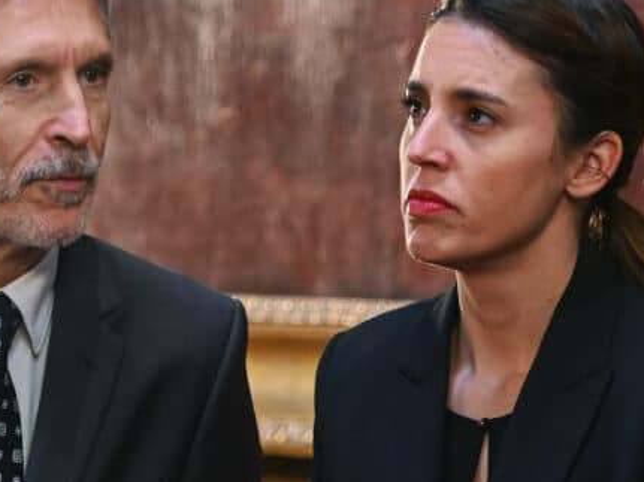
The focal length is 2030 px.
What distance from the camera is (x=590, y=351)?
8.94 ft

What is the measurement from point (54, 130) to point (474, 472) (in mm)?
729

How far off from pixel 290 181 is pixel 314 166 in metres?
0.06

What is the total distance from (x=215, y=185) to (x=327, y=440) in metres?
1.12

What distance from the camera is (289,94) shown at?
3860 millimetres

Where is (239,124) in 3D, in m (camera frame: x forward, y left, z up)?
(3.89, 0.16, 0.22)

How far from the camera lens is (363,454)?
9.19 ft

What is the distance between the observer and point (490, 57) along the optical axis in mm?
2854

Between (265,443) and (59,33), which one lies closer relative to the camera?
(59,33)

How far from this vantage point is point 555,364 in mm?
2718

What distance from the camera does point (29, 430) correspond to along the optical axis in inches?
104

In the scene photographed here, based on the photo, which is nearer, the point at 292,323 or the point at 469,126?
the point at 469,126

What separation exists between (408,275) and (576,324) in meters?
1.00

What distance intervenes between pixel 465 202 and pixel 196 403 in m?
0.46

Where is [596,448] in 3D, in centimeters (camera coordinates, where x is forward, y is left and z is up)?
(266, -36, -27)

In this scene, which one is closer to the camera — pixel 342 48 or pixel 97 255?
pixel 97 255

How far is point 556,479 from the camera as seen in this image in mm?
2636

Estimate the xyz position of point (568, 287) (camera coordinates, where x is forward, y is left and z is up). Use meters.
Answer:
(2.82, -0.34, -0.06)

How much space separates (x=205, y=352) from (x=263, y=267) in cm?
110

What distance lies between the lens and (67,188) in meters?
2.65

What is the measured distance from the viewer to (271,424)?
3773mm
